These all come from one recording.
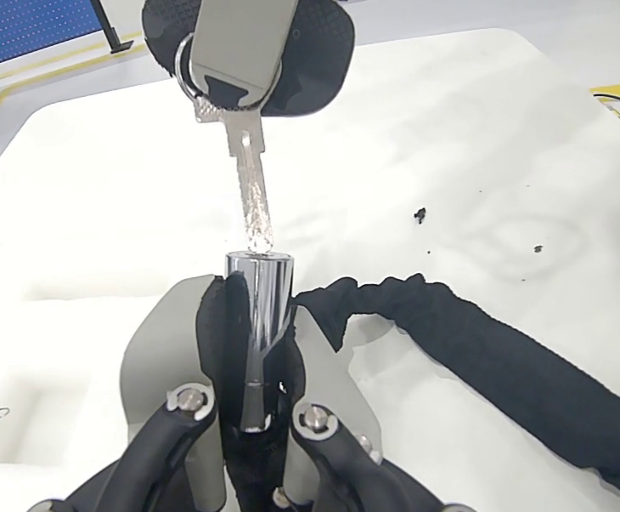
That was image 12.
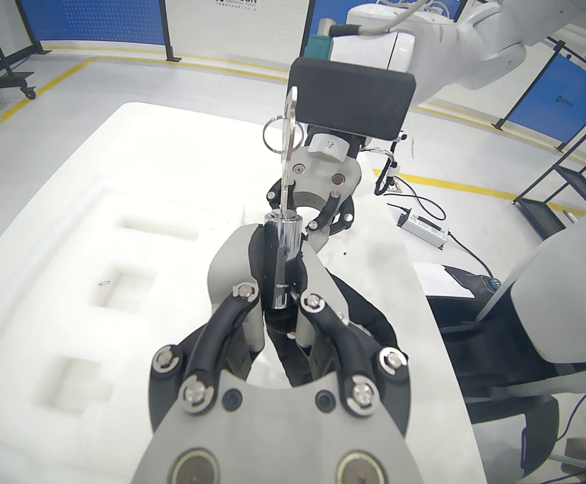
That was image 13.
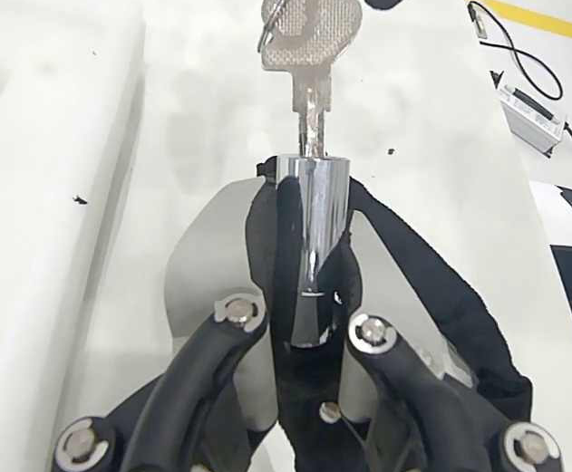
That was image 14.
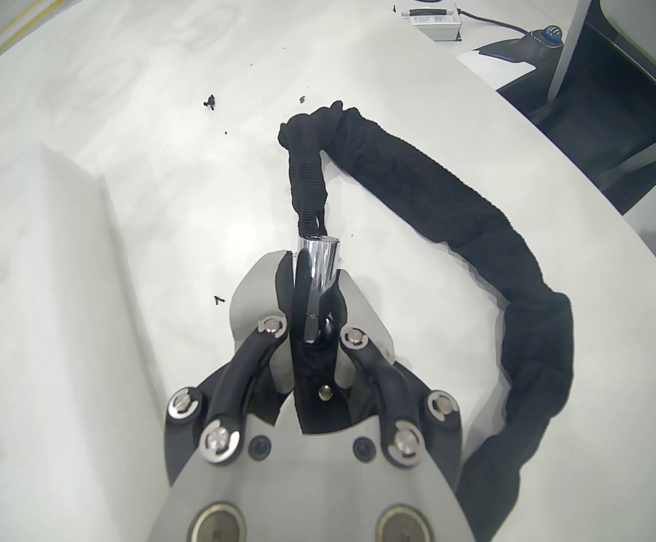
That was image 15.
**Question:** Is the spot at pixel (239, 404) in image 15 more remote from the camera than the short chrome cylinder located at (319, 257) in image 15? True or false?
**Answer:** False

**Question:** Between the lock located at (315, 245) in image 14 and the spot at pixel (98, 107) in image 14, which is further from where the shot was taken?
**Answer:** spot at pixel (98, 107) in image 14

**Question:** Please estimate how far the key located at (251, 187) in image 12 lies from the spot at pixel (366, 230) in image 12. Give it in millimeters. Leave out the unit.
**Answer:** 183

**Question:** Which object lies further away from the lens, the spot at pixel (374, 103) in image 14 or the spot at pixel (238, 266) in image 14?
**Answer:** spot at pixel (374, 103) in image 14

